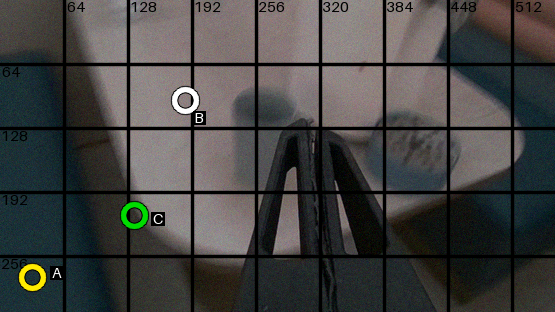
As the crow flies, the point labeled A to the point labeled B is 0.411 m.
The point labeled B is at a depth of 0.682 m.
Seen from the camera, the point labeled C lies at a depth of 1.410 m.
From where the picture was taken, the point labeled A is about 0.711 m away.
